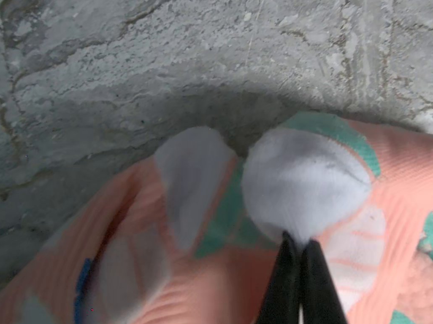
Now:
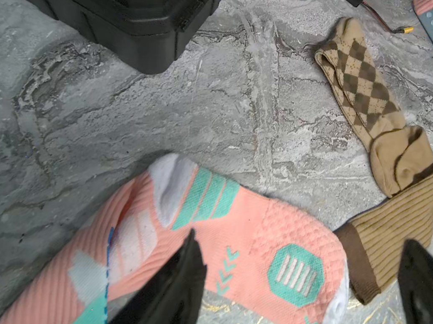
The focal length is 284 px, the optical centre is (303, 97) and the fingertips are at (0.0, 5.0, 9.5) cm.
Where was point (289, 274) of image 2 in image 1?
out of view
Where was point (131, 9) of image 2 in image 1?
out of view
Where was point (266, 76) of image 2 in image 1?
[373, 16]
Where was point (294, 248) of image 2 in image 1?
[401, 322]
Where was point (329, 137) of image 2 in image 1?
out of view
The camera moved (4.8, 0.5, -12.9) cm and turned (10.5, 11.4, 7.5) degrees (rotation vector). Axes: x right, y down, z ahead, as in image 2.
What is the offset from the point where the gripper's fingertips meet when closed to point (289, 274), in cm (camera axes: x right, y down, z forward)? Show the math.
Same point in image 1: out of view, so can't triangulate
Estimated depth ≈ 25.3 cm
Right of the camera ≈ -1.3 cm
Down from the camera ≈ 14.9 cm
Offset = (right, down, depth) − fingertips = (-1.3, 14.9, 25.3) − (0.0, 5.0, 9.5) = (-1.3, 9.9, 15.8) cm
If I closed now, would that point be between the fingertips? no
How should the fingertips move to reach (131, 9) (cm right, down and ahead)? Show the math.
Same point in image 1: out of view, so can't triangulate
Estimated depth ≈ 18.9 cm
Right of the camera ≈ -11.4 cm
Down from the camera ≈ -5.5 cm
Offset = (right, down, depth) − fingertips = (-11.4, -5.5, 18.9) − (0.0, 5.0, 9.5) = (-11.4, -10.5, 9.4) cm
If I closed now, would that point be between the fingertips? no
